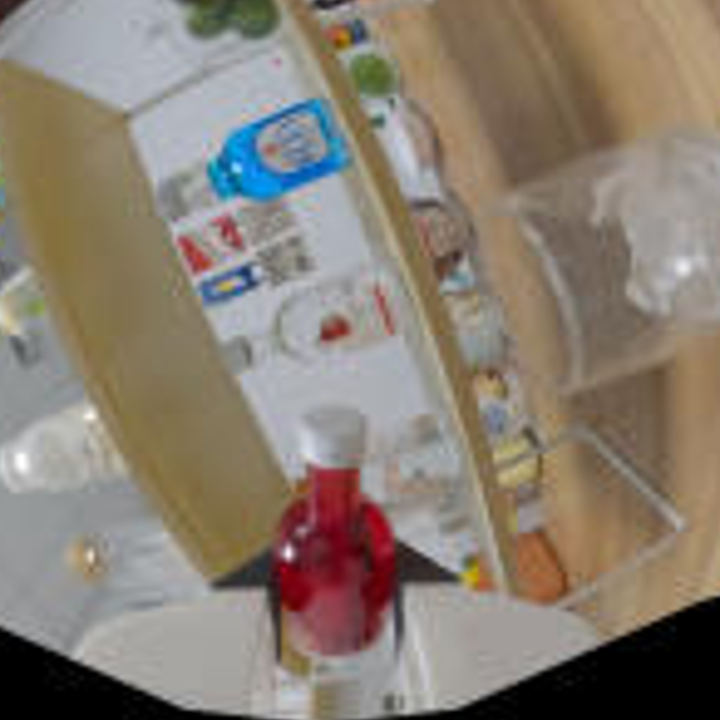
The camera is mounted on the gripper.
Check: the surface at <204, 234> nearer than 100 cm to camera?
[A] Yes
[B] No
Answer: B
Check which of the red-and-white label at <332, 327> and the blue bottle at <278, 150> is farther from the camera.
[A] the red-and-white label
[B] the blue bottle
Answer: A
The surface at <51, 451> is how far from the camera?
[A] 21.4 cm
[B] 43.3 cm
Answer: A
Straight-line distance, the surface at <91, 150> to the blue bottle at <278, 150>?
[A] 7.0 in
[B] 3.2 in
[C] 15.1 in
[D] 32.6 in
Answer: A
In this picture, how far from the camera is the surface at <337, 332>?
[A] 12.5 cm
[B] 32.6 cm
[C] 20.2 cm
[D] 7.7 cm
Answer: C
